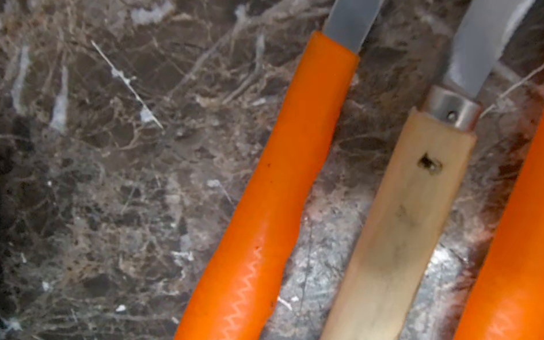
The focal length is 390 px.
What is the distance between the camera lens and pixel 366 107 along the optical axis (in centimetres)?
11.9

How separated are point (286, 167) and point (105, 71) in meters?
0.073

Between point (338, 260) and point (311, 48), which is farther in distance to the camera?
point (338, 260)

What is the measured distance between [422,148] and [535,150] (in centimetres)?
3.4

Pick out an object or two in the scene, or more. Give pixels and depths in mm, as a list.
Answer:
- wooden-handled sickle (399, 236): 105 mm

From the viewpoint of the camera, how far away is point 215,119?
0.138 m

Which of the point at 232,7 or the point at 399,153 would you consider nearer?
the point at 399,153

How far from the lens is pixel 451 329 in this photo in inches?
5.16

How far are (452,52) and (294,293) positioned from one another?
0.097 meters

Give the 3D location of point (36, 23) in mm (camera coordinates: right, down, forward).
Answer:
(-78, -47, 150)

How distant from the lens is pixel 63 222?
0.173 meters

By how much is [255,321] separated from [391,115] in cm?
7.9

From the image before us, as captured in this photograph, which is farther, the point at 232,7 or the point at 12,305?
the point at 12,305

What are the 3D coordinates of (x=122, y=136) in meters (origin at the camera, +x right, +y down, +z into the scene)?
(-0.051, -0.012, 0.152)

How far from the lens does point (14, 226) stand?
182 millimetres

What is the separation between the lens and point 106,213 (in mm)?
165

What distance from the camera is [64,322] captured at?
0.623 feet

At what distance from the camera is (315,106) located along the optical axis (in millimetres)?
113
